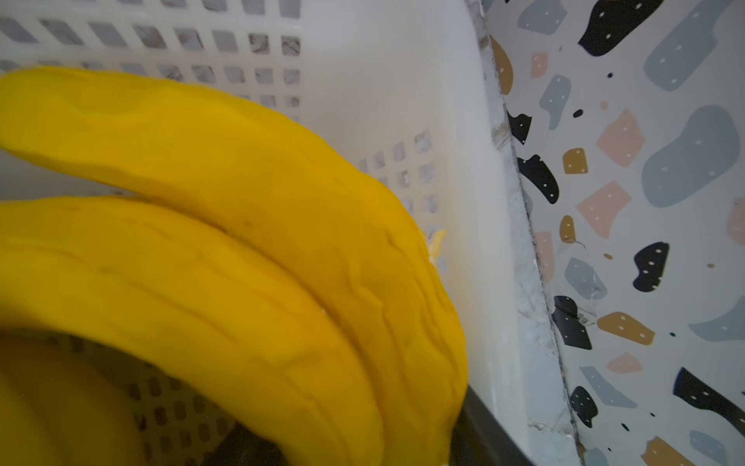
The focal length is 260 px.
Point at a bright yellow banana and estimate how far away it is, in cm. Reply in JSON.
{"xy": [179, 143], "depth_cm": 6.2}
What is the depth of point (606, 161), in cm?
20.7
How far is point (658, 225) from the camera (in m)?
0.189
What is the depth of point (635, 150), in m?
0.188
